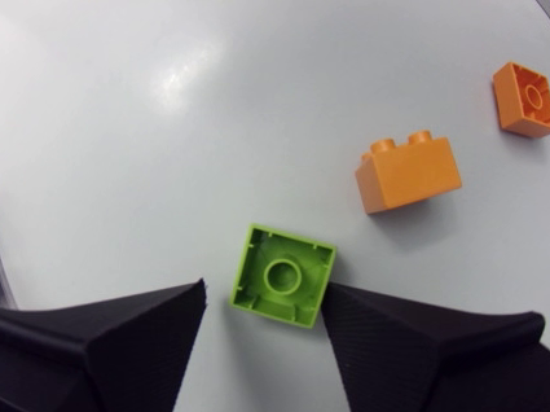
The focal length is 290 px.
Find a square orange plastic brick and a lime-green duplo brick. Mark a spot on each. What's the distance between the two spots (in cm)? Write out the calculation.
Square orange plastic brick: at (408, 172), depth ≈ 8.9 cm
Lime-green duplo brick: at (287, 261), depth ≈ 10.1 cm
Offset across the image ≈ 5.0 cm
Depth offset = 10.1 - 8.9 = 1.2 cm
Distance = √(offset across the image² + depth offset²) = √(5.0² + 1.2²) = 5.1 cm
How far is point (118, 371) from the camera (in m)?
0.04
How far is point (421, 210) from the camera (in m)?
0.12
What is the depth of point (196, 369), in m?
0.13
